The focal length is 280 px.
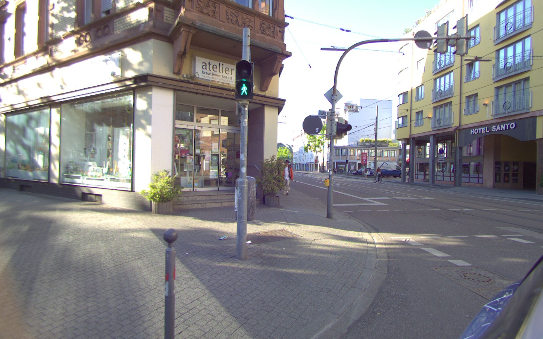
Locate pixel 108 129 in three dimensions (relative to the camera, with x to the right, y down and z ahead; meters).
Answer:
(-5.54, -1.21, 9.72)

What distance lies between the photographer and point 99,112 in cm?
1083

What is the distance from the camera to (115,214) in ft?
22.4

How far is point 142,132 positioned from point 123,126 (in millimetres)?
2377

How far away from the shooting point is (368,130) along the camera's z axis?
241 feet

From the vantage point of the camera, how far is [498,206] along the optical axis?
11401 millimetres

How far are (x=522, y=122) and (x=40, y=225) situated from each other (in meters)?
26.2

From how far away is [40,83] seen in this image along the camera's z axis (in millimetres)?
10536

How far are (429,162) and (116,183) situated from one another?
35830 mm

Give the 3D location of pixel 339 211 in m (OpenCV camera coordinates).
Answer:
(2.50, 1.53, 9.82)

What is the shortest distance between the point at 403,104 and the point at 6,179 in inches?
1392

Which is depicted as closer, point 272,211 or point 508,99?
point 272,211

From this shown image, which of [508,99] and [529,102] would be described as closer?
[529,102]

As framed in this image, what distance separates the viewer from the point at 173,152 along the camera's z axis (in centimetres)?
899

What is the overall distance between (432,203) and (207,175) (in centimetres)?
936

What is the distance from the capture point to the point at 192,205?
7.90m

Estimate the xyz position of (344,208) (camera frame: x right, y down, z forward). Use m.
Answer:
(2.93, 1.56, 10.72)

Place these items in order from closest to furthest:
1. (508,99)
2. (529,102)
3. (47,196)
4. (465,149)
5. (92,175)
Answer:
(92,175) < (47,196) < (529,102) < (508,99) < (465,149)

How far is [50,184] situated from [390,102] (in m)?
77.4

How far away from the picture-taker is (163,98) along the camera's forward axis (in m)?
7.54

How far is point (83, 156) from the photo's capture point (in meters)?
10.4

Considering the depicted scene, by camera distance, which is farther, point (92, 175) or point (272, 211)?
point (92, 175)

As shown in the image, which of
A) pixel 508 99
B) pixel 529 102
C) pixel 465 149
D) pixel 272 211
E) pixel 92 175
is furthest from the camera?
pixel 465 149
